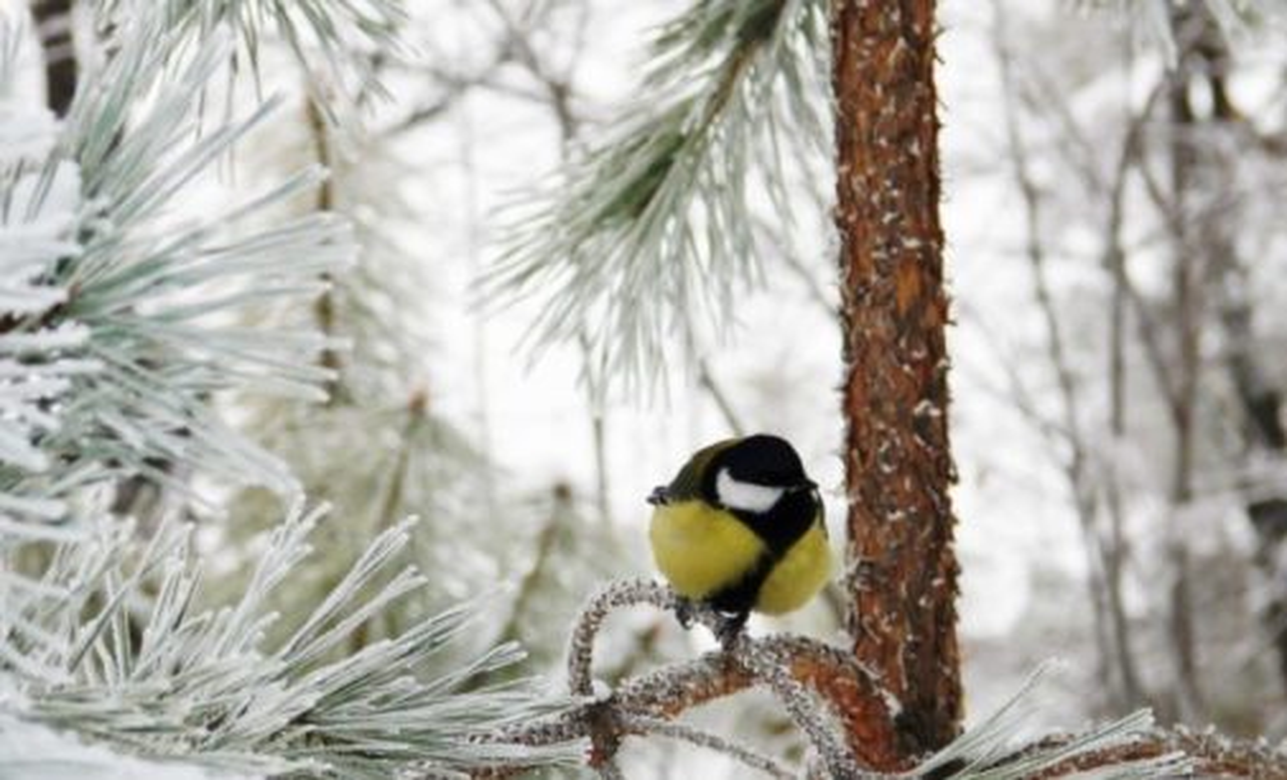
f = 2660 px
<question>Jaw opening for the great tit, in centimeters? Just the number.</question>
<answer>6.6</answer>
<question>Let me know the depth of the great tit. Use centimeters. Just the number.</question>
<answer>100.2</answer>
